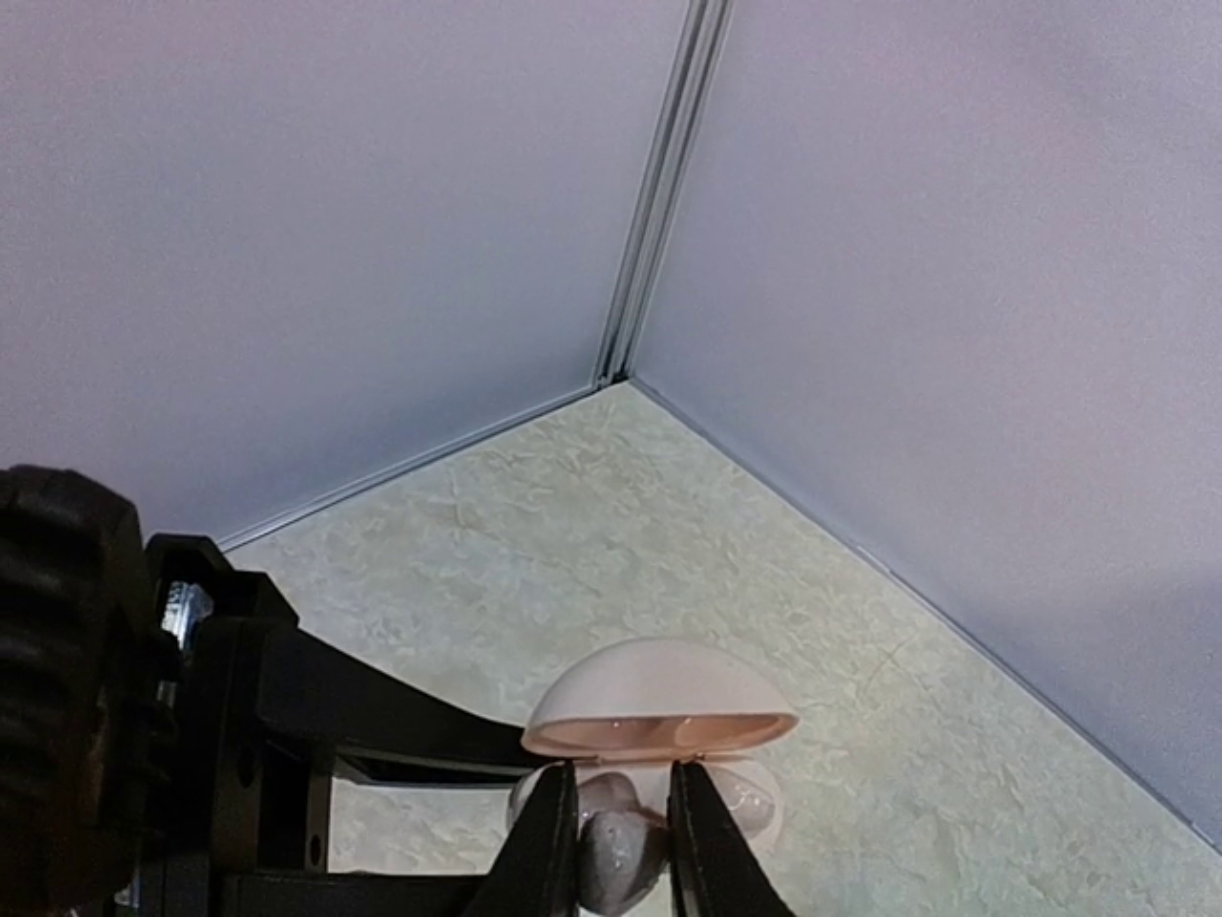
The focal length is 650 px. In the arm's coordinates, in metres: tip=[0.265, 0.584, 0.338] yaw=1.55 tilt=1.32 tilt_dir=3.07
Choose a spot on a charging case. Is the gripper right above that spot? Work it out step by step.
Charging case: pixel (659, 707)
Where the gripper would land: (621, 791)
Offset right in the image ≈ 0.004 m
Offset up in the image ≈ 0.011 m
Image right, in the arm's axes = (cos(yaw), sin(yaw)) = (cos(1.55), sin(1.55)) = (0.021, 1.000)
Image up, in the arm's axes = (-sin(yaw), cos(yaw)) = (-1.000, 0.021)
Move = offset right × image right + offset up × image up = 0.004 × (0.021, 1.000) + 0.011 × (-1.000, 0.021) = (-0.011, 0.004) m
New position = tip + move = (0.265, 0.584) + (-0.011, 0.004) = (0.254, 0.588) m
Length of the move = √((-0.011)² + 0.004²) = 0.012 m
Lined up (within 0.02 m)? 0.012 < 0.02, so yes
